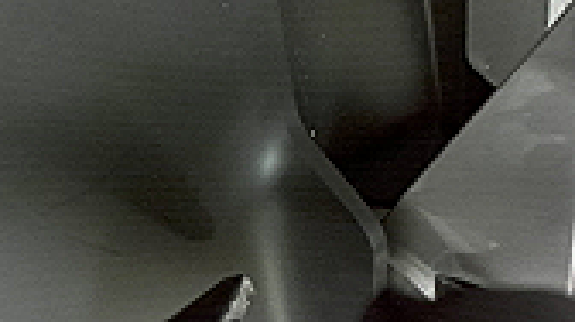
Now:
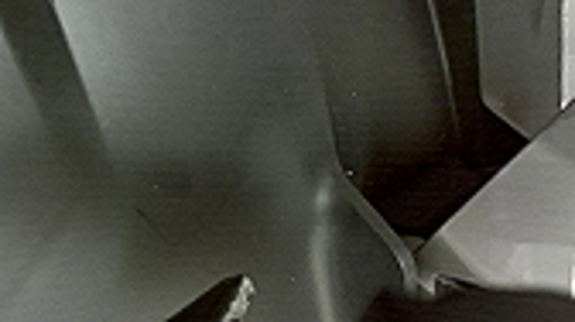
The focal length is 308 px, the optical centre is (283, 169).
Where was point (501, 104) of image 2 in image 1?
[486, 63]
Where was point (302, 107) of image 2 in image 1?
[246, 31]
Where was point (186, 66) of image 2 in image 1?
out of view
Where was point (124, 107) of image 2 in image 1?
out of view
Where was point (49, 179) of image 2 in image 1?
out of view
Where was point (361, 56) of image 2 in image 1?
out of view
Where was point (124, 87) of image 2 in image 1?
out of view
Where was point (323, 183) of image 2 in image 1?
[276, 139]
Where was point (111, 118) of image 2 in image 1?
out of view
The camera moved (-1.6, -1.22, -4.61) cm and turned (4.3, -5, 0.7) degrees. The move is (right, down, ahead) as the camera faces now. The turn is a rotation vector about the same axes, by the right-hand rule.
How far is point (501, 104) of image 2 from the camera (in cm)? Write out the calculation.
Same point in image 1: (486, 63)
Lens distortion: small
Without the rotation = (486, 63) rotated by (-4.3, 5, -0.7) degrees = (520, 80)
Disparity in y = 80 - 104 = -24 px
Pixels from centre = 80 - 169 = -89 px
Depth = (focal length · move down - pixels from centre · move ahead) / disparity = (308 · (-1.22) - (-89) · (-4.61)) / (-24) = (-375.76 - 410.29) / (-24) = -786.05 / (-24) = 32.8 cm
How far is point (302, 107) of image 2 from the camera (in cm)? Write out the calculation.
Same point in image 1: (246, 31)
Lens distortion: small
Without the rotation = (246, 31) rotated by (-4.3, 5, -0.7) degrees = (272, 59)
Disparity in y = 59 - 107 = -48 px
Pixels from centre = 59 - 169 = -110 px
Depth = (focal length · move down - pixels from centre · move ahead) / disparity = (308 · (-1.22) - (-110) · (-4.61)) / (-48) = (-375.76 - 507.1) / (-48) = -882.86 / (-48) = 18.4 cm
